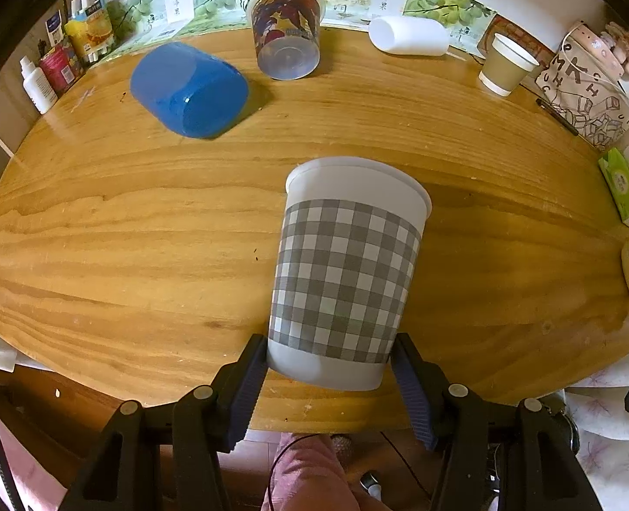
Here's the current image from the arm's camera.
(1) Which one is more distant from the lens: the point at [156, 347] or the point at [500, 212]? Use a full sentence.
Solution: Of the point at [156, 347] and the point at [500, 212], the one with the larger depth is the point at [500, 212].
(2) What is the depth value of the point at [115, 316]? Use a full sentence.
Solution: The camera is separated from the point at [115, 316] by 14 centimeters.
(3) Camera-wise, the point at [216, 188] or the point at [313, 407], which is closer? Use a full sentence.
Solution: The point at [216, 188] and the point at [313, 407] differ in depth, and the closer of them is the point at [313, 407].
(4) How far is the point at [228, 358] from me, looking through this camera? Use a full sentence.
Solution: The camera sees the point at [228, 358] at a depth of 13 centimeters.
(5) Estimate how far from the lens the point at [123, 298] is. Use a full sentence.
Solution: The camera sees the point at [123, 298] at a depth of 14 centimeters.
